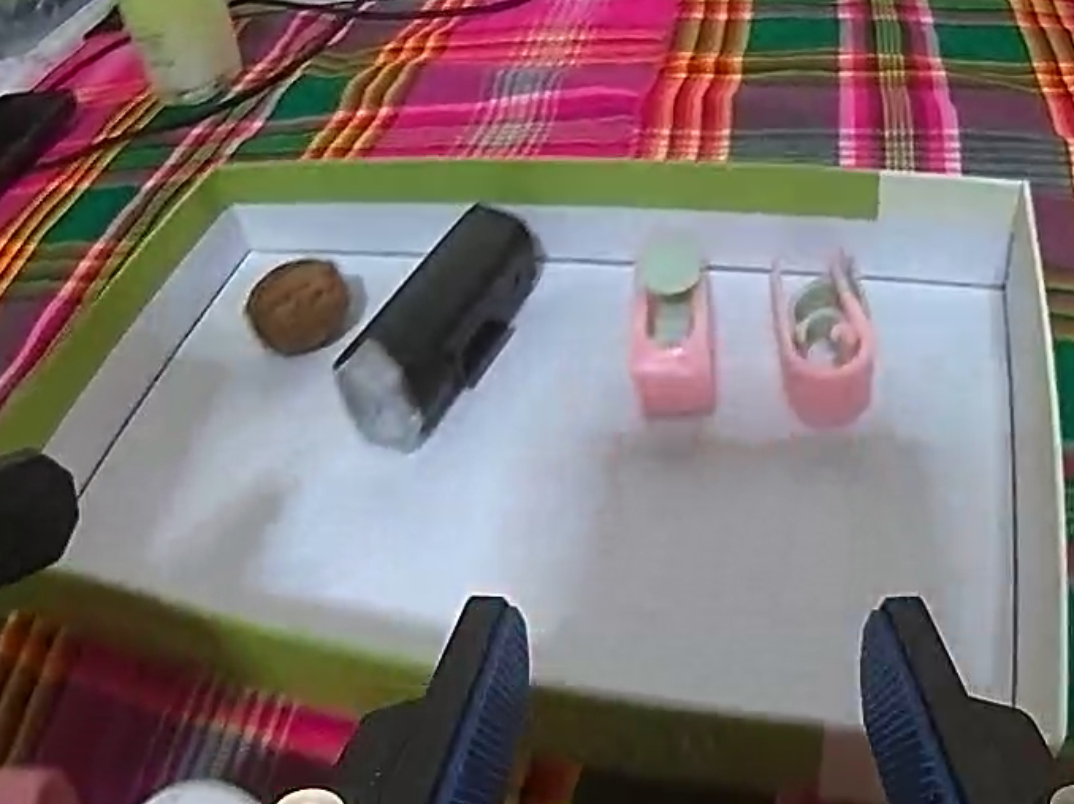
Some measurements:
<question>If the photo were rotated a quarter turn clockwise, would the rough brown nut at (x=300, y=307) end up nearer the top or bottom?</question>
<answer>top</answer>
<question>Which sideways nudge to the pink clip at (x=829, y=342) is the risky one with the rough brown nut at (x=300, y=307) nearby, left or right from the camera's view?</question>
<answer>left</answer>
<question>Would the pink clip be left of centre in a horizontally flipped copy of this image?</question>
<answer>yes</answer>
